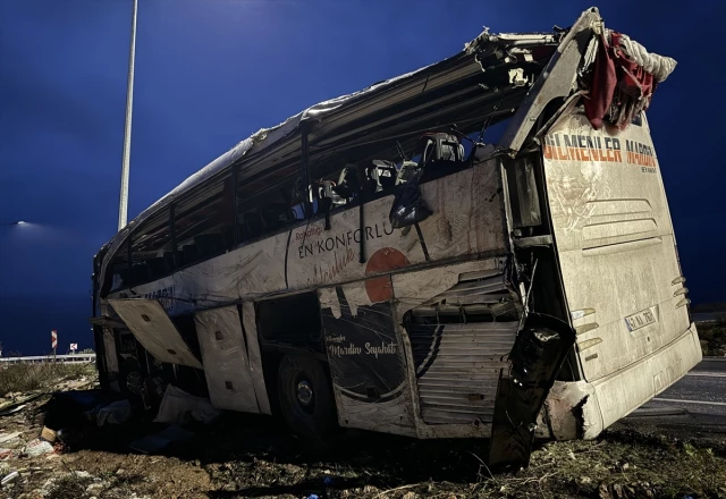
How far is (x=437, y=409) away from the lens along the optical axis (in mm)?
3592

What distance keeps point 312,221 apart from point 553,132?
236 centimetres

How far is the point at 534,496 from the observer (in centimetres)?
304

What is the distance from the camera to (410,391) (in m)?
3.78

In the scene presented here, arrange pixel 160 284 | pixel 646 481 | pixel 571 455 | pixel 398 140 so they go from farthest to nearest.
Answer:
pixel 160 284, pixel 398 140, pixel 571 455, pixel 646 481

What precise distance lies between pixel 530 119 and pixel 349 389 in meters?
2.74

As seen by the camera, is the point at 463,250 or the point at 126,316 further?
the point at 126,316

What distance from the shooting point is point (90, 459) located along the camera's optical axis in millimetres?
5648

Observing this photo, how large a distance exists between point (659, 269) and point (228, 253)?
15.1 ft

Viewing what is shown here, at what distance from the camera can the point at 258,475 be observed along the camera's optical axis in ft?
14.2

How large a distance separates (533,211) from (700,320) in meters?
16.8

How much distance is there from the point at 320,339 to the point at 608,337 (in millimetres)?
2559

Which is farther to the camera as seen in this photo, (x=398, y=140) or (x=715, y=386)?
(x=715, y=386)

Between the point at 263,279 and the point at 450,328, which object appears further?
the point at 263,279

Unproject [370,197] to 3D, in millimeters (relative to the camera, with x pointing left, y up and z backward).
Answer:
(-63, 441, -4086)

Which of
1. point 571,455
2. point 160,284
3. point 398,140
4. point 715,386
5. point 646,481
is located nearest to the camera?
point 646,481

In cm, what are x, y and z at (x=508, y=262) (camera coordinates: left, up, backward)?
(-94, -8, -308)

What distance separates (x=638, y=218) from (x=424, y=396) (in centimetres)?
236

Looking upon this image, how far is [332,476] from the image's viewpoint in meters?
3.94

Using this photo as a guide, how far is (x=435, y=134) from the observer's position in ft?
13.0

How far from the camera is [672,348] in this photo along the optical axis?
4.04 meters

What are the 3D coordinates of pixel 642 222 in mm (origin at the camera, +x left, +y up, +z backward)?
(-2410, 230, -4125)

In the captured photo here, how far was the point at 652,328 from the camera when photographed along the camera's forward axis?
3.85 metres
